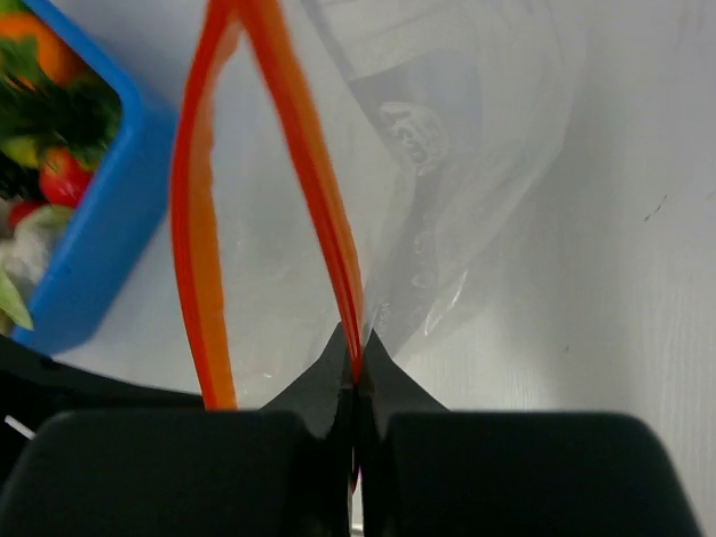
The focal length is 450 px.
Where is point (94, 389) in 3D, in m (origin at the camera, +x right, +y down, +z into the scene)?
(-0.121, 0.055, 0.204)

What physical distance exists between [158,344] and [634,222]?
0.52 m

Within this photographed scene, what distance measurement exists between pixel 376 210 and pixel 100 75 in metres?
0.27

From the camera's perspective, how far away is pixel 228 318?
502mm

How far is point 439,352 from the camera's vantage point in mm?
412

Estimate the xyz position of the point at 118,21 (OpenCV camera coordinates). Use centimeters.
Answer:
(-29.5, -30.5, 54.8)

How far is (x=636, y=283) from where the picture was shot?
0.35m

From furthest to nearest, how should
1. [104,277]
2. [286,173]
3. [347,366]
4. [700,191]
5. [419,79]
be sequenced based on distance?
[104,277] → [286,173] → [419,79] → [700,191] → [347,366]

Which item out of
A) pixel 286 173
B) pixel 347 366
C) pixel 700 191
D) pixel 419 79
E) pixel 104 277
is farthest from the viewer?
pixel 104 277

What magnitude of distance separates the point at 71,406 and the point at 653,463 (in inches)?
8.98

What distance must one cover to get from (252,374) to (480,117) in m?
0.35

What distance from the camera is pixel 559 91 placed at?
364 mm

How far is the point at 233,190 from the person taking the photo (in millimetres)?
489

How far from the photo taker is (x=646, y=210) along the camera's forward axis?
34.4 centimetres

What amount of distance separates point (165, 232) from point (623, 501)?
0.56 meters

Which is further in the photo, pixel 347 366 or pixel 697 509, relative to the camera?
pixel 697 509

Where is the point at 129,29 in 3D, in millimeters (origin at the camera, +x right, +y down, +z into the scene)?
(-277, -291, 542)

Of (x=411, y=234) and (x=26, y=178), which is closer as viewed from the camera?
(x=411, y=234)

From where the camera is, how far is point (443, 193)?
40.5cm

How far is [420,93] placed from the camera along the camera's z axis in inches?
16.05

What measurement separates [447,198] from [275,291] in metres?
0.20

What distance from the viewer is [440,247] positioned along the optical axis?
16.04 inches

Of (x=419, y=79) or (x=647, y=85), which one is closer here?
(x=647, y=85)
